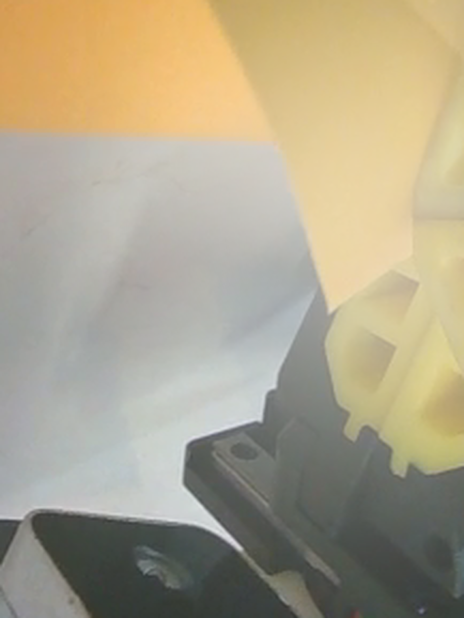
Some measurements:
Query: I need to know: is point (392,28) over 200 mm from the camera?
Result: No
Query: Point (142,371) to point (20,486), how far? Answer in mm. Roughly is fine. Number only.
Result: 87
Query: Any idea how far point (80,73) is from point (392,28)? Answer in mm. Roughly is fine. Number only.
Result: 45
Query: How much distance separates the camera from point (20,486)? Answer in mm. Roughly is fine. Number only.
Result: 276
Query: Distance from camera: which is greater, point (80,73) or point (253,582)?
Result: point (253,582)
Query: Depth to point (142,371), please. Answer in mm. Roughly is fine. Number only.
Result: 215
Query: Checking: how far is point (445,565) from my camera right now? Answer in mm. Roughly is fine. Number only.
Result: 141
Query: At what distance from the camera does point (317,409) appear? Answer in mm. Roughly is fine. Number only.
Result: 157
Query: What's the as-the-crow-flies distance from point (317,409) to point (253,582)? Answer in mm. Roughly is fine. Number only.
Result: 35
